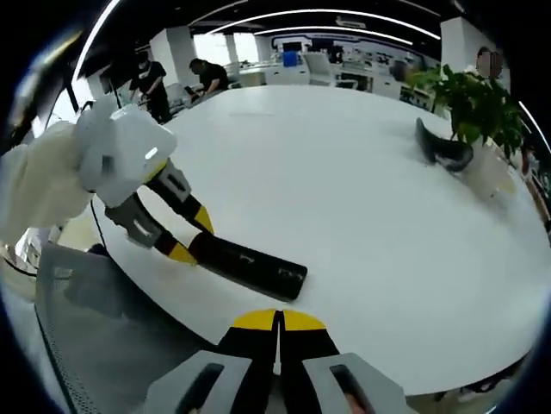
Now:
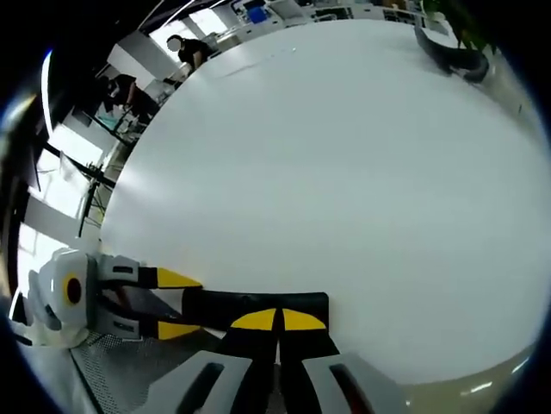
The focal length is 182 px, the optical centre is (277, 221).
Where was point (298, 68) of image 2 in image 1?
[302, 131]
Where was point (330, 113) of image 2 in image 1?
[315, 180]
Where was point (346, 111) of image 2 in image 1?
[328, 182]
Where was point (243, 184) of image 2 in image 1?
[234, 216]
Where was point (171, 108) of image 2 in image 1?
[182, 123]
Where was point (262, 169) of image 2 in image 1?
[252, 210]
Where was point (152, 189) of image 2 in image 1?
hidden
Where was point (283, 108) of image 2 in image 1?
[281, 164]
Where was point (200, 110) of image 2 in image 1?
[209, 137]
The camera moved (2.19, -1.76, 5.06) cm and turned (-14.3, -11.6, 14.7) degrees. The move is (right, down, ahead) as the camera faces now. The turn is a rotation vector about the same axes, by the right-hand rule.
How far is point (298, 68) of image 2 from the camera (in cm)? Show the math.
In image 1: (302, 131)
Lens distortion: too large to triangulate
Estimated depth ≈ 26.6 cm
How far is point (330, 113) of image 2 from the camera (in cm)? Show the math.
In image 1: (315, 180)
Lens distortion: too large to triangulate
Estimated depth ≈ 19.3 cm
